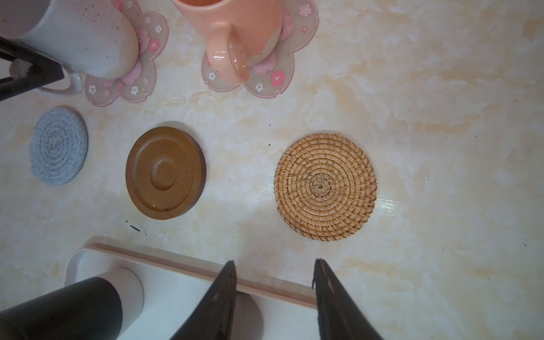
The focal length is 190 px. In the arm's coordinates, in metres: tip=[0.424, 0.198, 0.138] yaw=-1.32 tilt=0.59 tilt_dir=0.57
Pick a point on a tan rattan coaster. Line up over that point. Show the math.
Tan rattan coaster: pixel (325, 187)
Going straight down, the gripper lands at: (294, 221)
Offset right in the picture ~ 0.034 m
Offset up in the picture ~ 0.035 m
Picture right, in the arm's axes = (cos(yaw), sin(yaw)) = (cos(-1.32), sin(-1.32)) = (0.248, -0.969)
Picture up, in the arm's axes = (-sin(yaw), cos(yaw)) = (0.969, 0.248)
Move = offset right * picture right + offset up * picture up = 0.034 * (0.248, -0.969) + 0.035 * (0.969, 0.248) = (0.042, -0.024) m
New position = tip + move = (0.424, 0.198) + (0.042, -0.024) = (0.466, 0.174) m
Length of the move = sqrt(0.042**2 + (-0.024)**2) = 0.048 m
Lined up before moving (within 0.02 m)? 0.048 >= 0.02, so no
